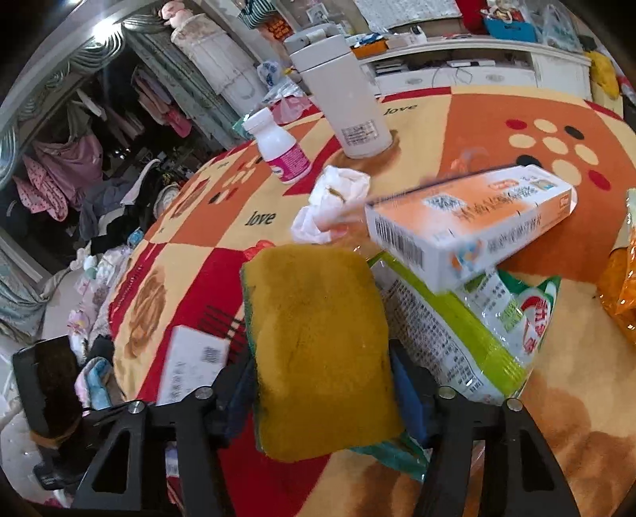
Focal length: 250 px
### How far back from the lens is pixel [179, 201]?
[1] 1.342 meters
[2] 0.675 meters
2

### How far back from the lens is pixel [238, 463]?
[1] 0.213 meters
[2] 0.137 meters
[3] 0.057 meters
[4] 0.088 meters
2

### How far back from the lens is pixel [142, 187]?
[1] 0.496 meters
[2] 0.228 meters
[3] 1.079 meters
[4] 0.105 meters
3

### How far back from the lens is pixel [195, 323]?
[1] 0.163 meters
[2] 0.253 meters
2

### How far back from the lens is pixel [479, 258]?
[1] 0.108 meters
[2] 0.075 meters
2

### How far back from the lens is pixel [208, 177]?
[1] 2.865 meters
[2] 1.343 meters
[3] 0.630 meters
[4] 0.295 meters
3

